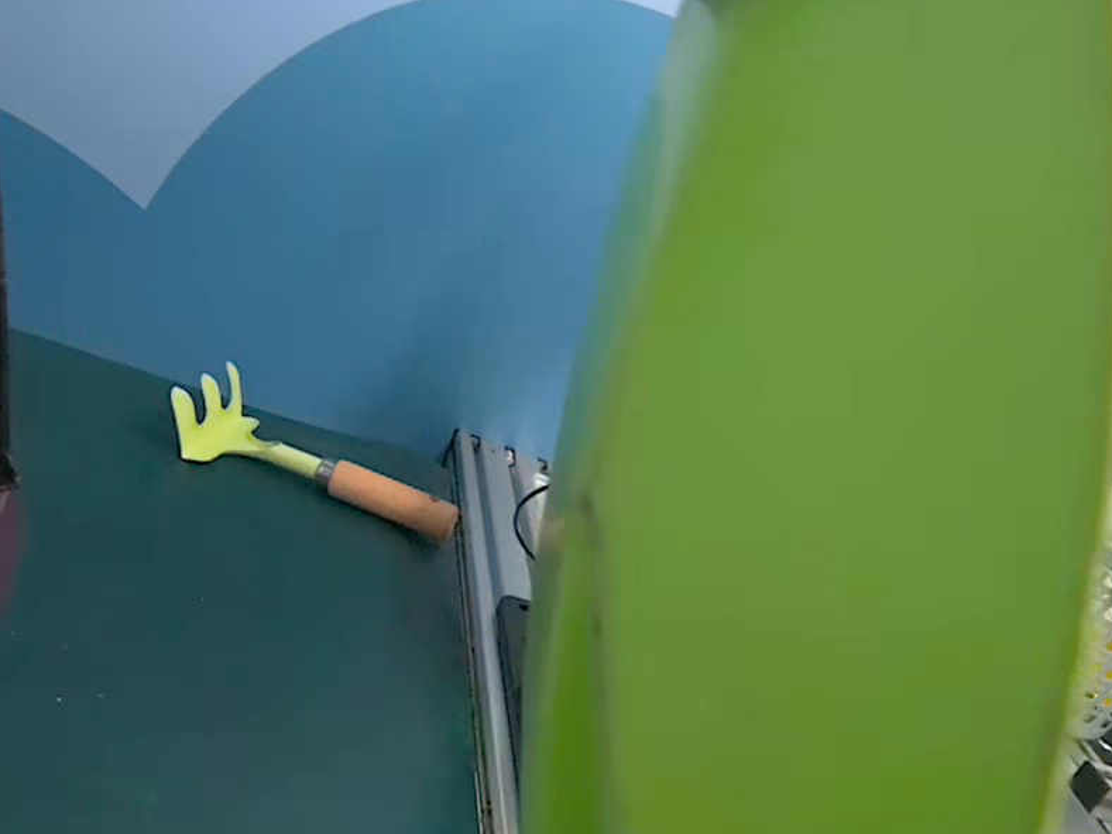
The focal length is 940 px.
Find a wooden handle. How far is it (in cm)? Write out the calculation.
Pixel: (359, 488)
Opposite edges: (329, 473), (455, 528)
Apparent size = √((455 − 329)² + (528 − 473)²) = 137 px
Physical size ≈ 8.1 cm
Depth = focal length × physical size / apparent size = 940 × 8.1 / 137 = 55.6 cm
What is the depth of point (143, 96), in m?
0.527
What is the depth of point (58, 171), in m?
0.534
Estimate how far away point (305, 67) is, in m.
0.540
